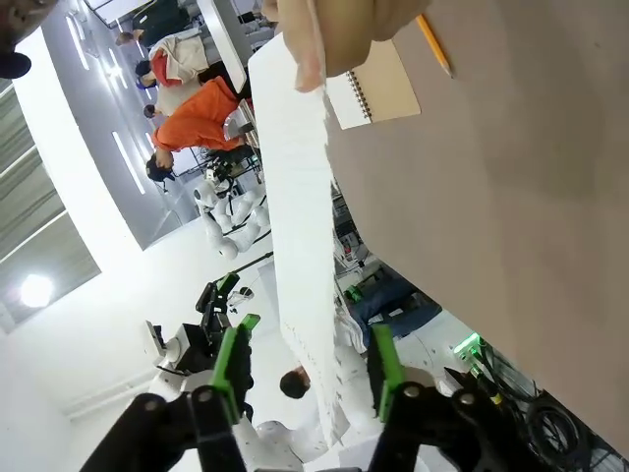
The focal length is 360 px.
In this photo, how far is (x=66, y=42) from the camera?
302.9 cm

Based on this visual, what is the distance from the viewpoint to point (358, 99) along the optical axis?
500mm

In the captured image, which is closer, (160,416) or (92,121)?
(160,416)

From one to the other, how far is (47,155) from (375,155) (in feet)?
13.036

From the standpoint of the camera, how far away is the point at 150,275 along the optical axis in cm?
370.1

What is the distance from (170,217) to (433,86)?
4.930m

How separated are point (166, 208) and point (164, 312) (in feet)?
5.196

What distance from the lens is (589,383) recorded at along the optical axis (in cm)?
26.9

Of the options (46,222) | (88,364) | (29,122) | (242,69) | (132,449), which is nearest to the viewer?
(132,449)

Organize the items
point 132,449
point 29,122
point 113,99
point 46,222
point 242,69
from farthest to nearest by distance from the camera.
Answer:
point 113,99 → point 46,222 → point 29,122 → point 242,69 → point 132,449

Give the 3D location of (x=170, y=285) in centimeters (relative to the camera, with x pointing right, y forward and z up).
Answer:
(-163.1, 378.6, -46.8)

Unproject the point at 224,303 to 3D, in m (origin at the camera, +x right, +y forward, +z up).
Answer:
(-0.153, 0.584, -0.100)

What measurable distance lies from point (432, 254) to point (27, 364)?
202.22 inches

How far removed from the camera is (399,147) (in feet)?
1.551

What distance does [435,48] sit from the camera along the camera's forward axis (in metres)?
0.277

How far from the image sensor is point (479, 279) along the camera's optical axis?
1.420 ft

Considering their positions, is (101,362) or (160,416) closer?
(160,416)

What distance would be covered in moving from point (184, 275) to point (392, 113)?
375.0 centimetres

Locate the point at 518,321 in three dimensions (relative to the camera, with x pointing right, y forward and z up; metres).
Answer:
(0.243, 0.374, -0.092)

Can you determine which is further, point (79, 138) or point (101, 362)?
point (101, 362)

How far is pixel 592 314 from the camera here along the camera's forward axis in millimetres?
243

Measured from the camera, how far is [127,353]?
380.0cm

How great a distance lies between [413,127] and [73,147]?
3919 mm
